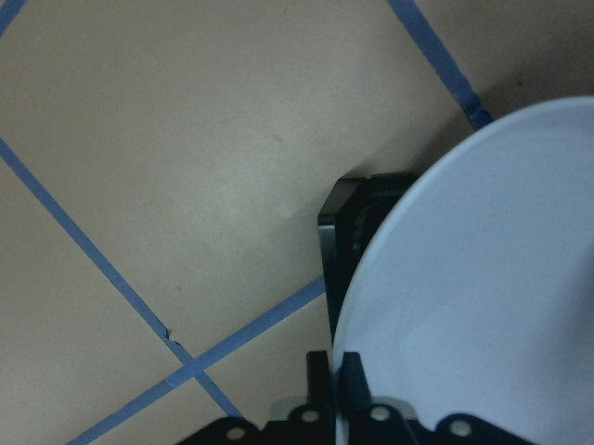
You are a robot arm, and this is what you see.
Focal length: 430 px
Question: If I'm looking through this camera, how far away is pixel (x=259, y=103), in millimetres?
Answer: The camera is 234 millimetres from pixel (x=259, y=103).

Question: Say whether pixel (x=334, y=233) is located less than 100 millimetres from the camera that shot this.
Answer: No.

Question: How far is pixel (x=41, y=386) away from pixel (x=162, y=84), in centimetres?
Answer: I'd say 25.8 centimetres.

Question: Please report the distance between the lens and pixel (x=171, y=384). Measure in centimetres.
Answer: Somewhere near 30.9 centimetres.

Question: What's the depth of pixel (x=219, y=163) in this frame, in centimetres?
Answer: 25.0 centimetres.

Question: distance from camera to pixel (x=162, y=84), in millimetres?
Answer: 243 millimetres, roughly.

